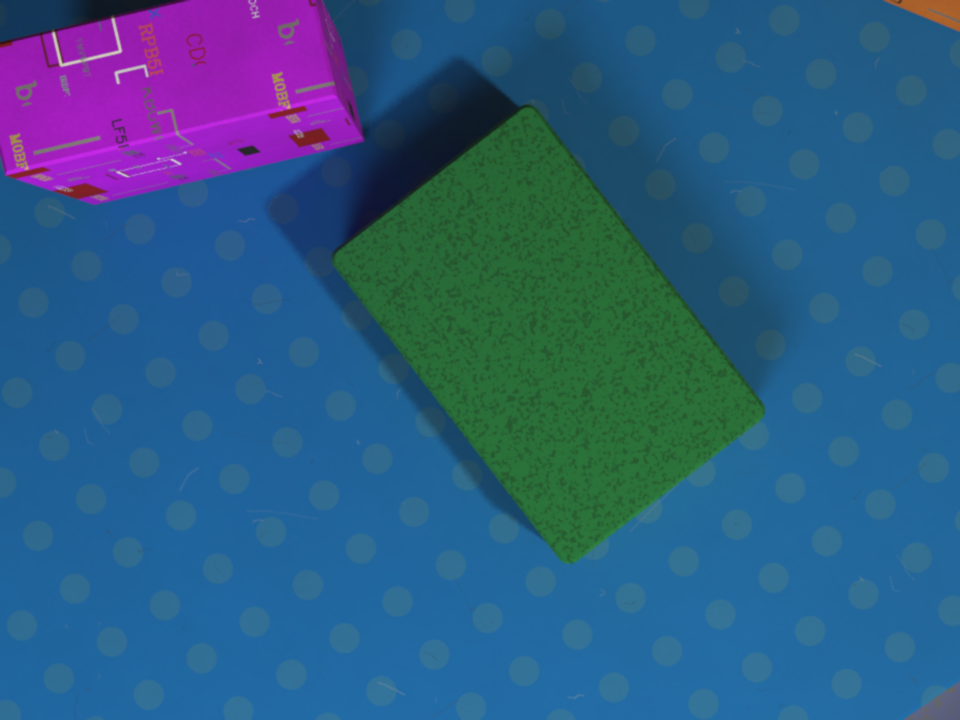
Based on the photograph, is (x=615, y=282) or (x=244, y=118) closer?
(x=244, y=118)

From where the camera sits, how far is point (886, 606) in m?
0.480

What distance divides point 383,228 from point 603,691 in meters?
0.144

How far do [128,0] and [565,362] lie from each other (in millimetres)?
159

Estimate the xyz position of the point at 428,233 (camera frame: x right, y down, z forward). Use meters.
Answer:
(-0.014, -0.034, 0.453)

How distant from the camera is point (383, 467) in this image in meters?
0.479

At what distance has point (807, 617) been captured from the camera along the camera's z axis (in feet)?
1.574

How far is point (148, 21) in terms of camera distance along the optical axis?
1.268 ft

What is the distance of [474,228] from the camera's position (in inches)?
17.81

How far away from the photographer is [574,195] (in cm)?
45.2

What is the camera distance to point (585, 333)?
453 millimetres

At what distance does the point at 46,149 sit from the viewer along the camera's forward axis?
0.387 m

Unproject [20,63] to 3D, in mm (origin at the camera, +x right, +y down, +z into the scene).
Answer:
(-104, -67, 387)

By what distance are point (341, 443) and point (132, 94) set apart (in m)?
0.131

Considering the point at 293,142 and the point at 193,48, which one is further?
the point at 293,142

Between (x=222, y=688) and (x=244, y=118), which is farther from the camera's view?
(x=222, y=688)

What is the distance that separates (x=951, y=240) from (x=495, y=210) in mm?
130
